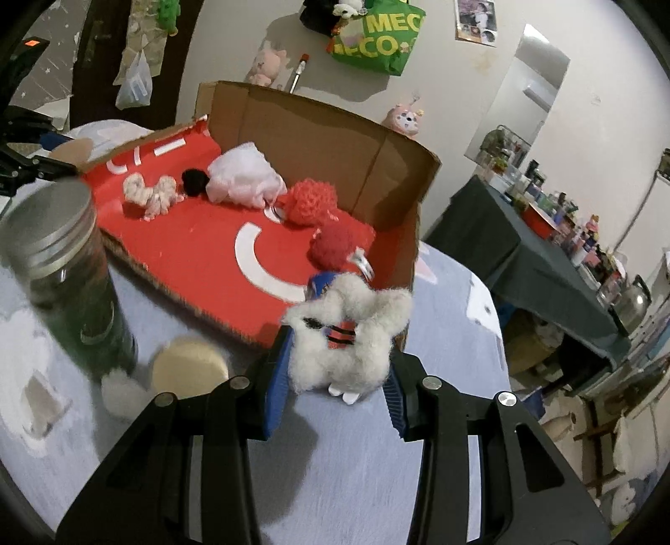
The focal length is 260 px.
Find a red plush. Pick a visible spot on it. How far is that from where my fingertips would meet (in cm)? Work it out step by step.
Where the fingertips would meet: pixel (335, 339), depth ≈ 12.9 cm
Red plush: pixel (308, 203), depth ≈ 27.8 cm
Forward = object depth − fingertip depth = 27.8 − 12.9 = 14.9 cm
Right of the fingertips ≈ -2.8 cm
Down from the fingertips ≈ -10.7 cm
Total distance = √(forward² + right² + down²) = √(14.9² + (-2.8)² + (-10.7)²) = 18.6 cm
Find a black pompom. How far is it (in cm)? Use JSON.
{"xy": [194, 178], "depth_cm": 27.3}
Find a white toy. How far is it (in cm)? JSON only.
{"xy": [356, 369], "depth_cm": 8.8}
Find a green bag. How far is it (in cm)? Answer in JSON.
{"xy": [373, 52], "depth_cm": 75.8}
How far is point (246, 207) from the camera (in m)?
0.30
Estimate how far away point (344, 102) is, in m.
1.08
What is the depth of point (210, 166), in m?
0.27
